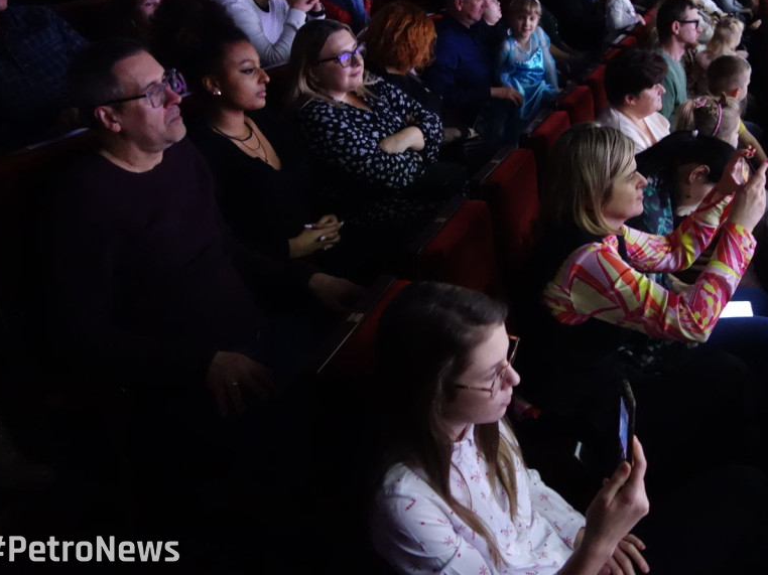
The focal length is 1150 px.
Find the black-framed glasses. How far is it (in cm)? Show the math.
Position in the image: (157, 91)
Edges: (100, 104), (183, 82)
Size in the image = sqrt((183 - 100)^2 + (104 - 82)^2) = 86 px
Real size ≈ 18.6 cm
Distance = focal length * real size / size in the image = 1150 * 18.6 / 86 = 248.7 cm
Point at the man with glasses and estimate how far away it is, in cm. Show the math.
Position in the image: (160, 253)
Edges: (87, 48), (223, 413)
Size in the image = sqrt((223 - 87)^2 + (413 - 48)^2) = 390 px
Real size ≈ 80.2 cm
Distance = focal length * real size / size in the image = 1150 * 80.2 / 390 = 236.5 cm
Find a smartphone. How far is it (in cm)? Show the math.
Position in the image: (626, 421)
Edges: (625, 460), (626, 380)
Size in the image = sqrt((626 - 625)^2 + (460 - 380)^2) = 80 px
Real size ≈ 12.8 cm
Distance = focal length * real size / size in the image = 1150 * 12.8 / 80 = 184.0 cm
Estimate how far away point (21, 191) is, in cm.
227.1
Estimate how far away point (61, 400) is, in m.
2.188
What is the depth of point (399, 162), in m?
3.157
